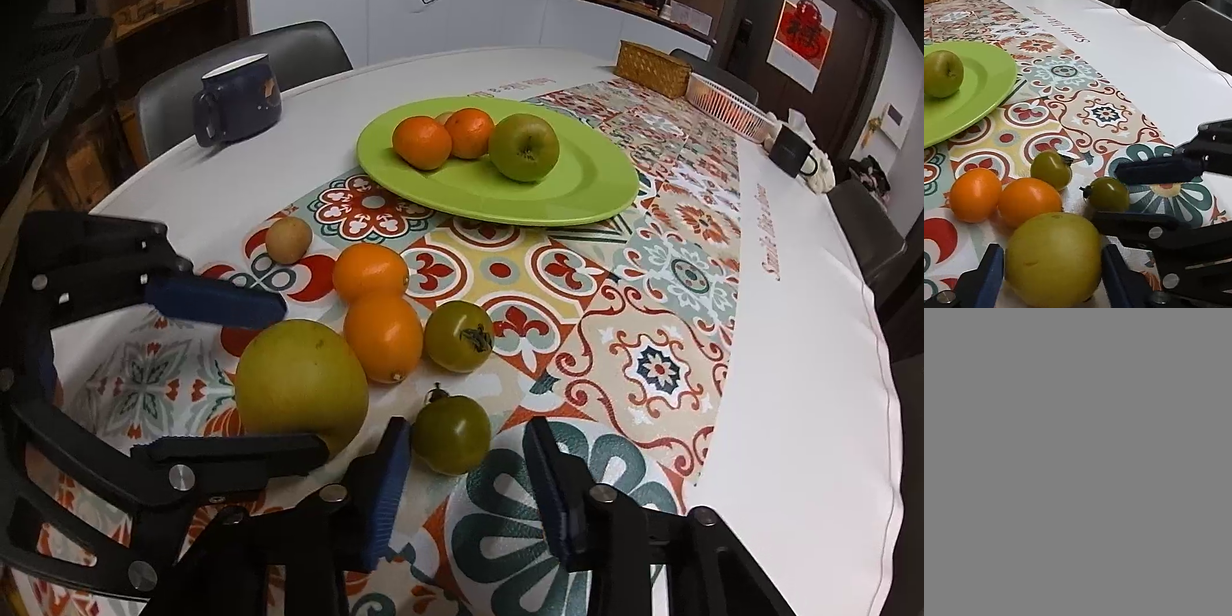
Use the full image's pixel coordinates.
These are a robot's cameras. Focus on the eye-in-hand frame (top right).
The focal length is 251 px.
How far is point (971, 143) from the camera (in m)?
0.199
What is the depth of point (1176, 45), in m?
0.408
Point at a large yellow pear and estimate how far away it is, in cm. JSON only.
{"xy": [1053, 259], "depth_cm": 10.0}
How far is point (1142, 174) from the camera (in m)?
0.153
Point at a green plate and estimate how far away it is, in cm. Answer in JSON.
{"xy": [973, 101], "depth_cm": 21.2}
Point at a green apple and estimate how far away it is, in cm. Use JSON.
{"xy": [940, 72], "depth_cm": 19.9}
